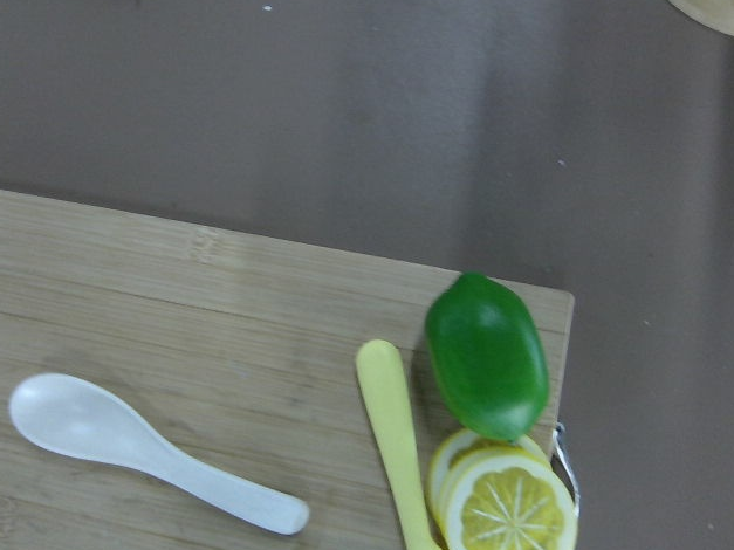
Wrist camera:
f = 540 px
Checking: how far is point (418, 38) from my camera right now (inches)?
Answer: In camera coordinates, point (418, 38) has a depth of 11.6 in.
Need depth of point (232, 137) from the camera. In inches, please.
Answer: In this image, the depth of point (232, 137) is roughly 11.7 in.
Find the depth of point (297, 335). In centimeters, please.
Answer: The distance between the lens and point (297, 335) is 27.1 cm.
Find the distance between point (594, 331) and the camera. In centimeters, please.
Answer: The estimated depth of point (594, 331) from the camera is 27.6 cm.
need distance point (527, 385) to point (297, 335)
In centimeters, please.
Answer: The segment joining point (527, 385) and point (297, 335) has a length of 11.3 cm.
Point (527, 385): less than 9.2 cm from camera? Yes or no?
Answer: No.
